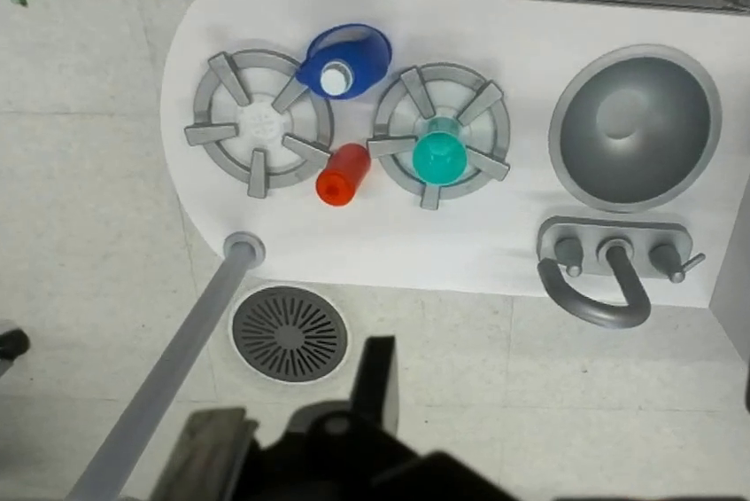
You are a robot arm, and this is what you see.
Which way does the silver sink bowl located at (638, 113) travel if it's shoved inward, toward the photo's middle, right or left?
left

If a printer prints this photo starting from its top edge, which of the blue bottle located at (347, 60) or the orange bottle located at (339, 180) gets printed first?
the blue bottle

